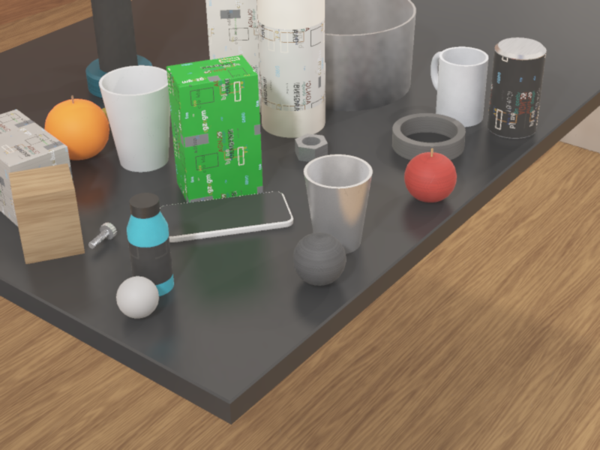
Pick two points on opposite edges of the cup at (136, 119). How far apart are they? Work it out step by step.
Actual size ≈ 13.6 cm
Opposite edges: (131, 66), (141, 171)
Apparent size = sqrt((141 - 131)^2 + (171 - 66)^2) = 105 px
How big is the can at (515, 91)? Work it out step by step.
Actual size ≈ 13.2 cm
Opposite edges: (511, 138), (521, 38)
Apparent size = sqrt((521 - 511)^2 + (138 - 38)^2) = 100 px
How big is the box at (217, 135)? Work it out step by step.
Actual size ≈ 16.7 cm
Opposite edges: (210, 59), (224, 197)
Apparent size = sqrt((224 - 210)^2 + (197 - 59)^2) = 139 px
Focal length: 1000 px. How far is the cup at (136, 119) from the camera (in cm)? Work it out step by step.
Distance = focal length * actual size / apparent size = 1000 * 13.6 / 105 = 129.5 cm
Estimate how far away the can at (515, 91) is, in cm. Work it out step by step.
Distance = focal length * actual size / apparent size = 1000 * 13.2 / 100 = 132.0 cm
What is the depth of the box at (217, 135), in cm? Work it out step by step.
Distance = focal length * actual size / apparent size = 1000 * 16.7 / 139 = 120.1 cm
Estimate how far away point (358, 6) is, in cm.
154.2
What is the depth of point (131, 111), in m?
1.23
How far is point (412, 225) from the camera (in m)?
1.17
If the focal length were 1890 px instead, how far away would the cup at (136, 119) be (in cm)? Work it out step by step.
Distance = focal length * actual size / apparent size = 1890 * 13.6 / 105 = 244.8 cm
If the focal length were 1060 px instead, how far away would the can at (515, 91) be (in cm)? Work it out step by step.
Distance = focal length * actual size / apparent size = 1060 * 13.2 / 100 = 139.9 cm
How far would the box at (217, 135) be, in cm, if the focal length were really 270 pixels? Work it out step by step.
Distance = focal length * actual size / apparent size = 270 * 16.7 / 139 = 32.4 cm
